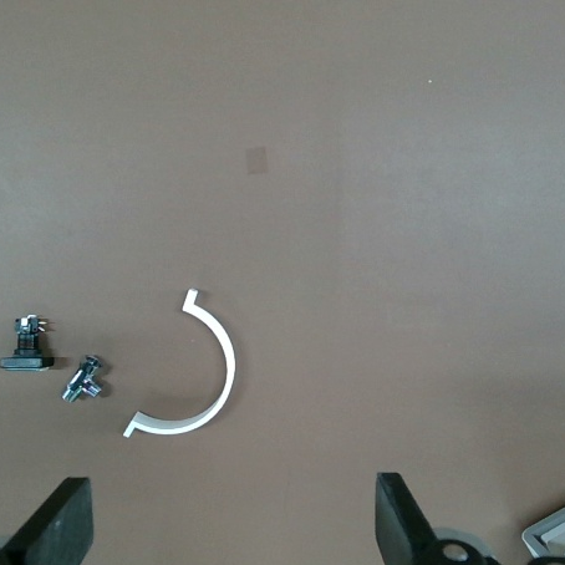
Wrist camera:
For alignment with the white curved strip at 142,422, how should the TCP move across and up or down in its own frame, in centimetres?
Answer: 13.9 cm to the left / 11.5 cm down.
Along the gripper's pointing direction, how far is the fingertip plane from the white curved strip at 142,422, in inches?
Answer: 15.9 in.
